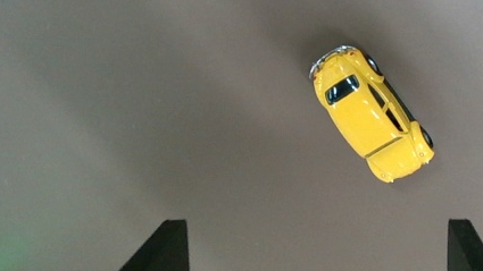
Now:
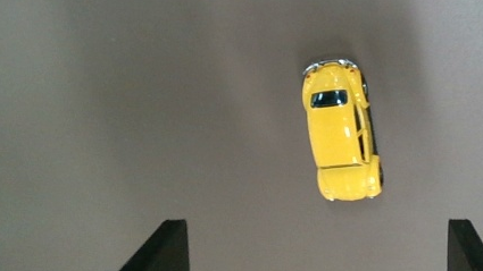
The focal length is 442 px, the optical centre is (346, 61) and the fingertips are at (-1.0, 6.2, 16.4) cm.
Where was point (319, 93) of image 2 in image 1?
[332, 88]
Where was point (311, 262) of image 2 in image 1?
[403, 245]
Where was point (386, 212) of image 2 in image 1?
[451, 170]
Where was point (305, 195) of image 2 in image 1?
[368, 186]
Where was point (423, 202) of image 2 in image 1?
[481, 145]
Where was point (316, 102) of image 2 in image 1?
[332, 98]
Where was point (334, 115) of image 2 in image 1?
[354, 102]
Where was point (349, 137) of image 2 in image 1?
[378, 117]
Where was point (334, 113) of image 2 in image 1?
[353, 101]
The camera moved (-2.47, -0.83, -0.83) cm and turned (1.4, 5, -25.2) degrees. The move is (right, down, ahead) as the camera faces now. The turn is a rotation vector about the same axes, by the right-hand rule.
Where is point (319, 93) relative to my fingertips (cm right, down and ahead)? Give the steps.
Match in image 1: (332, 88)
Lens distortion: small
Corrected for the turn = (332, 88) rotated by (-1.4, -5, 25.2) degrees = (282, 82)
Parallax in x = 282 - 319 = -37 px
Pixels from centre = 282 - 346 = -64 px
Depth = (focal length × move right - pixels from centre × move ahead) / parallax = (442 × (-2.47) - (-64) × (-0.83)) / (-37) = (-1091.74 - 53.12) / (-37) = -1144.86 / (-37) = 30.9 cm
Right of the camera = (x - centre x) × depth / focal length = (319 - 346) × 30.9 / 442 = -1.9 cm
Down from the camera = (y - centre y) × depth / focal length = (93 - 61) × 30.9 / 442 = 2.2 cm
Offset = (right, down, depth) - fingertips = (-1.9, 2.2, 30.9) - (-1.0, 6.2, 16.4) = (-0.9, -4.0, 14.5) cm
Between the fingers? no
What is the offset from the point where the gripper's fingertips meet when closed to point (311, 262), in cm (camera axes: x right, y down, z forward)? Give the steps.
Match in image 1: (403, 245)
Lens distortion: small
Corrected for the turn = (403, 245) rotated by (-1.4, -5, 25.2) degrees = (279, 256)
Parallax in x = 279 - 311 = -32 px
Pixels from centre = 279 - 346 = -67 px
Depth = (focal length × move right - pixels from centre × move ahead) / parallax = (442 × (-2.47) - (-67) × (-0.83)) / (-32) = (-1091.74 - 55.61) / (-32) = -1147.35 / (-32) = 35.9 cm
Right of the camera ≈ -2.9 cm
Down from the camera ≈ 16.5 cm
Offset = (right, down, depth) - fingertips = (-2.9, 16.5, 35.9) - (-1.0, 6.2, 16.4) = (-1.9, 10.3, 19.5) cm
Between the fingers? no
